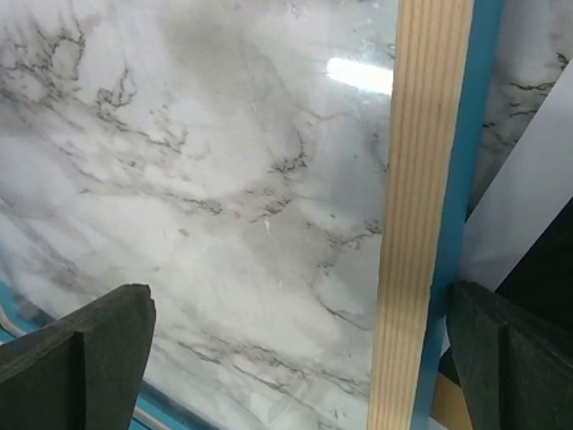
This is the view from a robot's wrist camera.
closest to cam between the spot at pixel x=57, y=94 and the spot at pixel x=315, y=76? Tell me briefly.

Should be the spot at pixel x=315, y=76.

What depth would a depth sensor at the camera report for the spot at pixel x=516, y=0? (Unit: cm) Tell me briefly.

Roughly 10.6 cm from the viewpoint.

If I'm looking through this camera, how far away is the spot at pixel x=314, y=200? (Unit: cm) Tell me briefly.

That's 17.0 cm.

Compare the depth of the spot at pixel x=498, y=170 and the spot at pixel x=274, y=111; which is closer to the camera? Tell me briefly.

Looks like the spot at pixel x=498, y=170.

